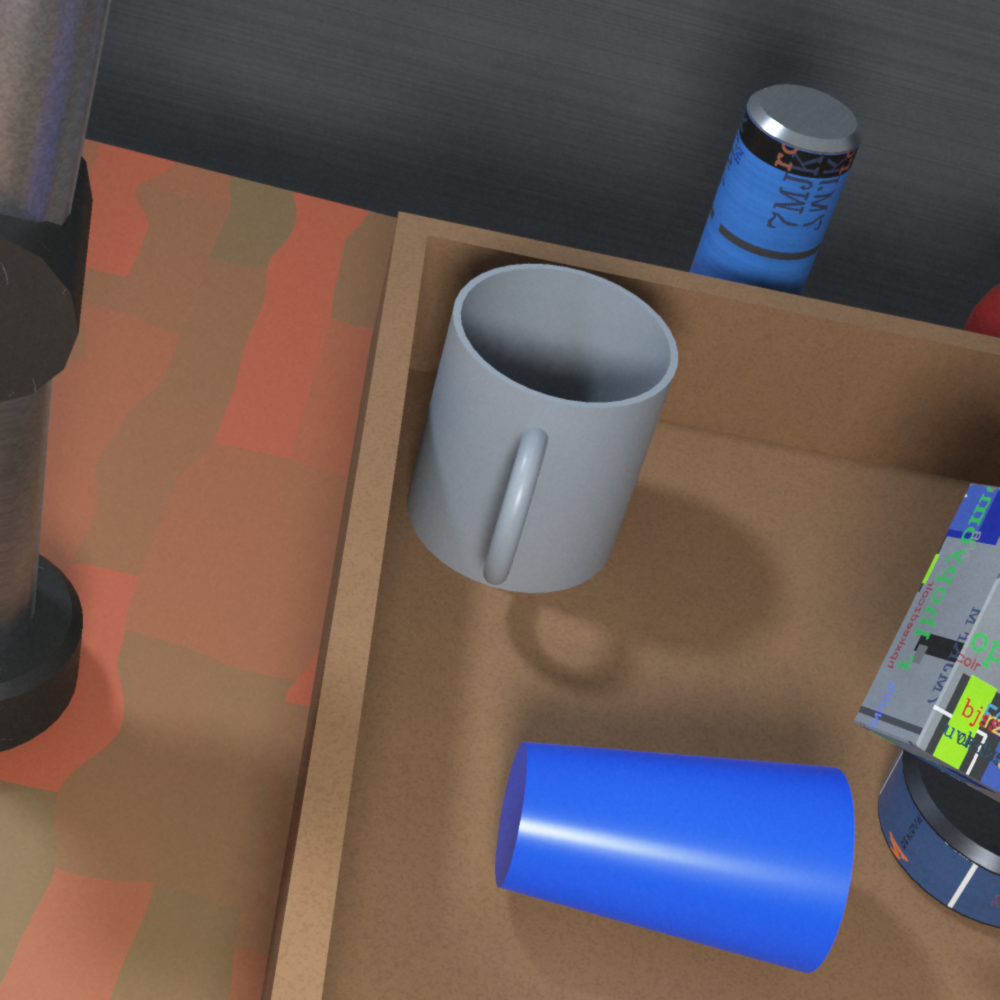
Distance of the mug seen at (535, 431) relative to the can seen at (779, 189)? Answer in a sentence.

As the crow flies, the can seen at (779, 189) to the mug seen at (535, 431) is 205 mm.

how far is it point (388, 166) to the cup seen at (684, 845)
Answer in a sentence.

The vector from point (388, 166) to the cup seen at (684, 845) has a length of 752 mm.

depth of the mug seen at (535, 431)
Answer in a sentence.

From the look of it, the mug seen at (535, 431) is 700 mm from the camera.

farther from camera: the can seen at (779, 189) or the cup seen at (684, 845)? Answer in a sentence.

Between the can seen at (779, 189) and the cup seen at (684, 845), the one lying at greater depth is the can.

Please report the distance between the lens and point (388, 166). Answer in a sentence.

In this image, the depth of point (388, 166) is roughly 1264 mm.

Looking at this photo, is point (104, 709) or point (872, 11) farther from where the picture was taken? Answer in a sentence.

Of point (104, 709) and point (872, 11), the camera is farther from point (872, 11).

